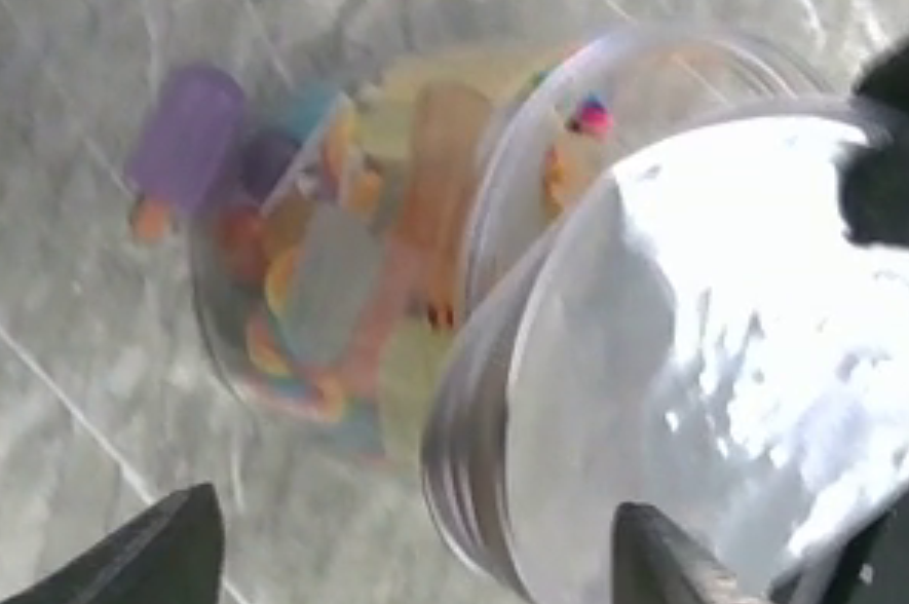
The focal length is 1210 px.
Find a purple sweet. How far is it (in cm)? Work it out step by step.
Position in the image: (189, 143)
Opposite edges: (163, 209), (224, 74)
Apparent span = √((224 − 163)² + (209 − 74)²) = 148 px
Physical span ≈ 2.9 cm
Depth = focal length × physical span / apparent span = 1210 × 2.9 / 148 = 23.7 cm
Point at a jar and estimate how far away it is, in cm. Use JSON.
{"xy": [408, 186], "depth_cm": 19.2}
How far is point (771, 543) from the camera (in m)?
0.178
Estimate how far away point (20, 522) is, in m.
0.227
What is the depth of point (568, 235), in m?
0.148
